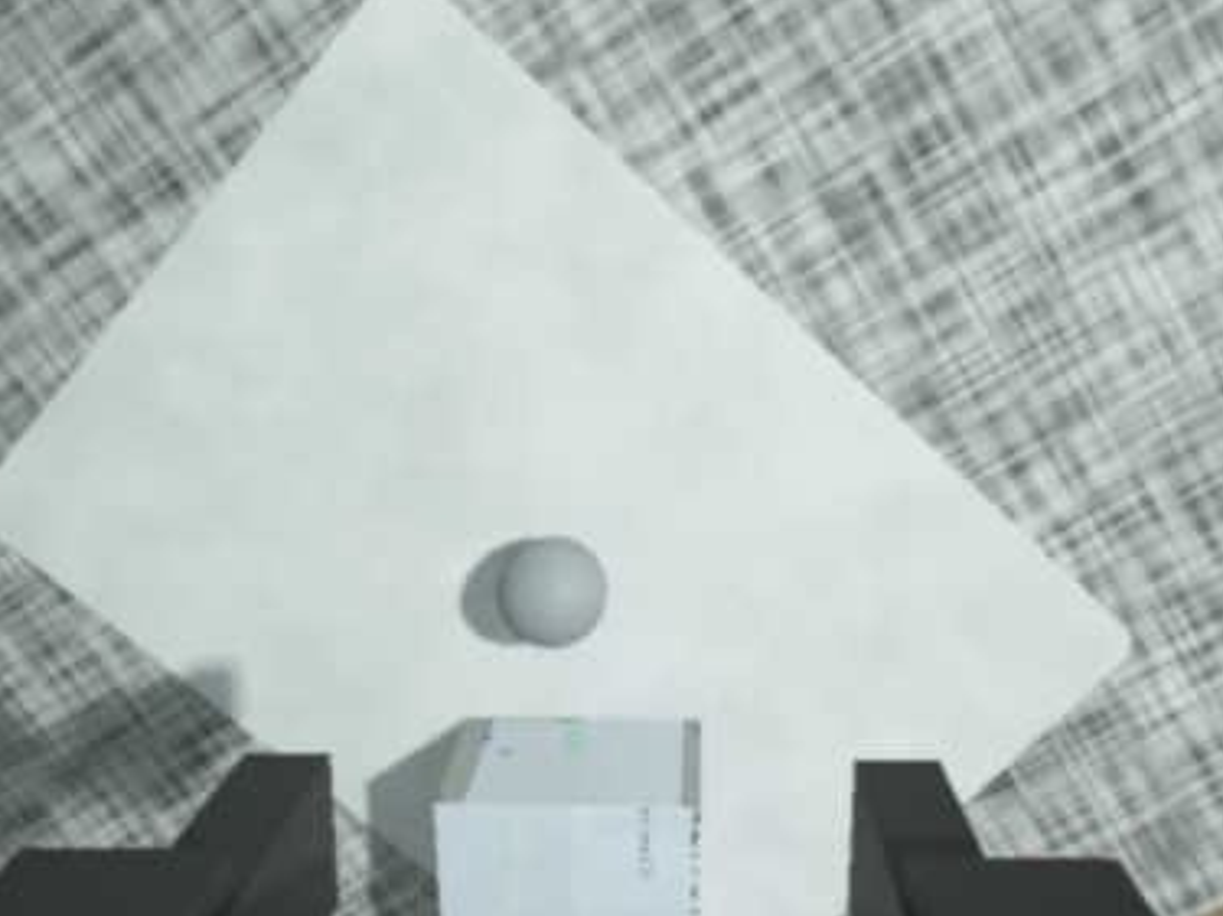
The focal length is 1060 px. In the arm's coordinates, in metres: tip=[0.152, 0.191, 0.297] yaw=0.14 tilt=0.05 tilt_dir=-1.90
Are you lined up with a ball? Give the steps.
Ball: at (552, 591)
Spot straight below the gripper: (665, 382)
Offset right in the image ≈ -0.039 m
Offset up in the image ≈ -0.070 m
Image right, in the arm's axes = (cos(yaw), sin(yaw)) = (cos(0.14), sin(0.14)) = (0.990, 0.140)
Image up, in the arm's axes = (-sin(yaw), cos(yaw)) = (-0.140, 0.990)
Move = offset right * image right + offset up * image up = -0.039 * (0.990, 0.140) + (-0.070) * (-0.140, 0.990) = (-0.029, -0.075) m
Target = tip + move = (0.152, 0.191) + (-0.029, -0.075) = (0.123, 0.116) m
Length of the move = sqrt((-0.029)^2 + (-0.075)^2) = 0.080 m
Lined up (within 0.02 m)? 0.080 >= 0.02, so no
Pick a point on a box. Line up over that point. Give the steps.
Box: at (572, 858)
Spot straight below the gripper: (665, 382)
Offset right in the image ≈ -0.030 m
Offset up in the image ≈ -0.165 m
Image right, in the arm's axes = (cos(yaw), sin(yaw)) = (cos(0.14), sin(0.14)) = (0.990, 0.140)
Image up, in the arm's axes = (-sin(yaw), cos(yaw)) = (-0.140, 0.990)
Move = offset right * image right + offset up * image up = -0.030 * (0.990, 0.140) + (-0.165) * (-0.140, 0.990) = (-0.007, -0.168) m
Target = tip + move = (0.152, 0.191) + (-0.007, -0.168) = (0.145, 0.023) m
Length of the move = sqrt((-0.007)^2 + (-0.168)^2) = 0.168 m
Lined up before the move (within 0.02 m)? 0.168 >= 0.02, so no
